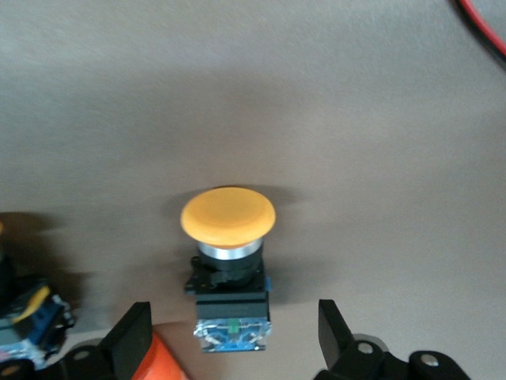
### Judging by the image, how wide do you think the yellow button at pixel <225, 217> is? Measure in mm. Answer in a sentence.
From the image, the width of the yellow button at pixel <225, 217> is estimated at 39 millimeters.

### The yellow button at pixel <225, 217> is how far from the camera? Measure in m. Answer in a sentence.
In camera coordinates, the yellow button at pixel <225, 217> has a depth of 0.127 meters.

